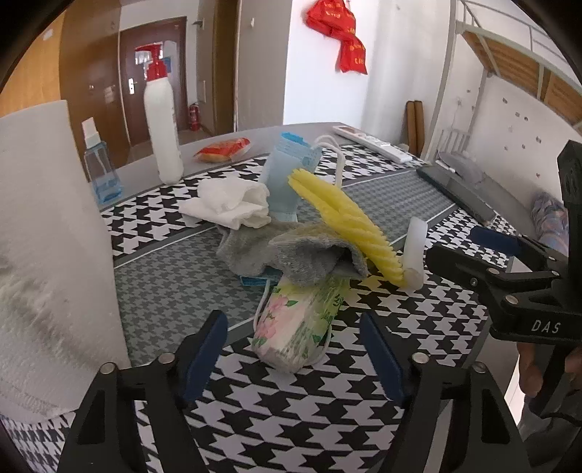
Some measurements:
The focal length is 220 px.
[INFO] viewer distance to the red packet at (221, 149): 29.7 centimetres
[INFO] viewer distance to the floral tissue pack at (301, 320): 11.4 centimetres
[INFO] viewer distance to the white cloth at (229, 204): 16.1 centimetres
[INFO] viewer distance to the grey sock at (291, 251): 11.1 centimetres
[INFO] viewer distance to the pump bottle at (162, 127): 20.4 centimetres
